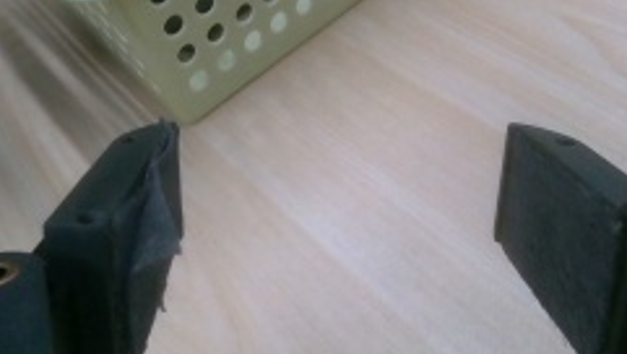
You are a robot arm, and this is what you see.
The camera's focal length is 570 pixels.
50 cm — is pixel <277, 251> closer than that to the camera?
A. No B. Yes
B
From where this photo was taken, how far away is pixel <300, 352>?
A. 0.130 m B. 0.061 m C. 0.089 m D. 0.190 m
D
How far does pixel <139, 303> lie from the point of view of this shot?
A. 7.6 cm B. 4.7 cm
A
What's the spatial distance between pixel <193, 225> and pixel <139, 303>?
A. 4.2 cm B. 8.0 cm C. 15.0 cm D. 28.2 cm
C
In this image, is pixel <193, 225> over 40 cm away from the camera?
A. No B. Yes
A
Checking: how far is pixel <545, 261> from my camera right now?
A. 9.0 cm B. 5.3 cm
A
